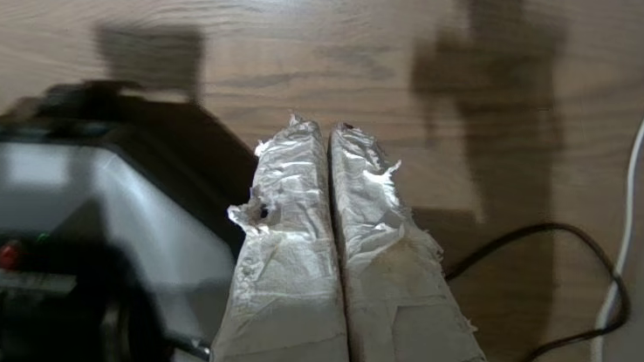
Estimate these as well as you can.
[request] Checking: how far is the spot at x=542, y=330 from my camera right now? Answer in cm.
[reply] approx. 88.5 cm
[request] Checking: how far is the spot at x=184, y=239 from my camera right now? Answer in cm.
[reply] approx. 52.6 cm
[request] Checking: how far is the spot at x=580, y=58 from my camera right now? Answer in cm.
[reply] approx. 70.4 cm
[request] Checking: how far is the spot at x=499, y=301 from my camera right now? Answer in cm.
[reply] approx. 86.2 cm
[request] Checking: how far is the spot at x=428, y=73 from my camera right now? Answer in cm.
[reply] approx. 71.7 cm
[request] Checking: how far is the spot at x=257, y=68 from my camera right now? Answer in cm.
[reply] approx. 72.2 cm
